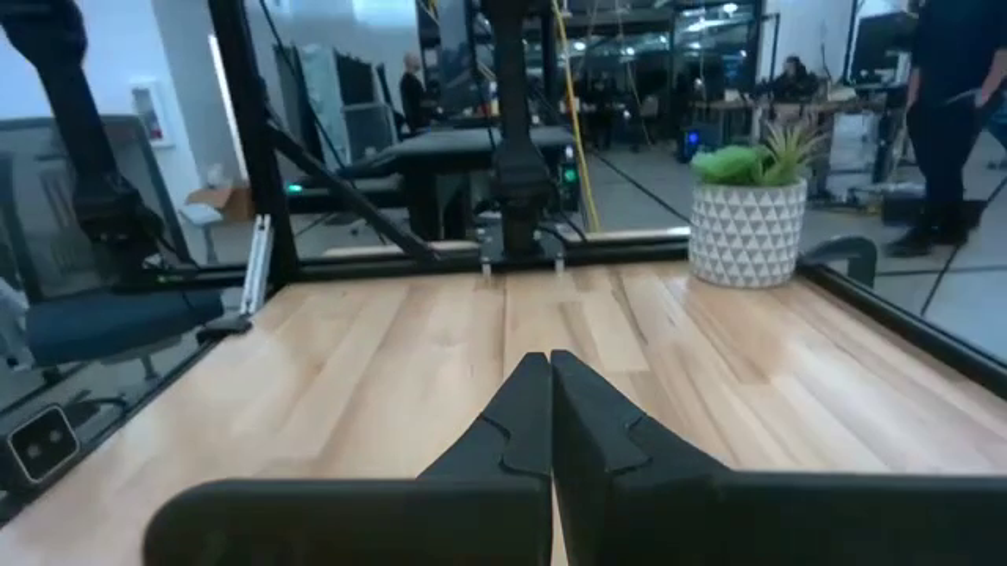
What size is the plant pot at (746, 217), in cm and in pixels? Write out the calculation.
Real size ~ 12.2 cm
Edges: (748, 187), (748, 286)
Size in the image = 286 - 187 = 99 px
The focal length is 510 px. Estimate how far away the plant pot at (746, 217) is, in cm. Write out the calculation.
Depth = focal length * real size / size in the image = 510 * 12.2 / 99 = 62.8 cm
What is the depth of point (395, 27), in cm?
505.8
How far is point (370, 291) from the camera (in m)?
0.724
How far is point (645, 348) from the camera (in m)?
0.510
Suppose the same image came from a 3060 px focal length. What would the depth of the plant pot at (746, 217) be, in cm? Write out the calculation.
Depth = focal length * real size / size in the image = 3060 * 12.2 / 99 = 377.1 cm
